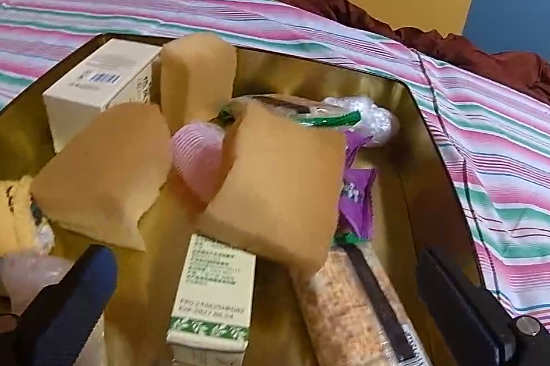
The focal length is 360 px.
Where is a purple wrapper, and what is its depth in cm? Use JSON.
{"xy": [355, 195], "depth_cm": 19.9}
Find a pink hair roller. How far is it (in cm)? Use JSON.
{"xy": [198, 157], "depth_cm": 21.2}
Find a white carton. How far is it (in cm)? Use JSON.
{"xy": [99, 91], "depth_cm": 21.4}
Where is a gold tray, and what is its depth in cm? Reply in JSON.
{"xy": [415, 162], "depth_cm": 24.0}
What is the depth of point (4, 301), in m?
0.14
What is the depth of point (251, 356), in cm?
14.7
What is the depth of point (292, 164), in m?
0.16
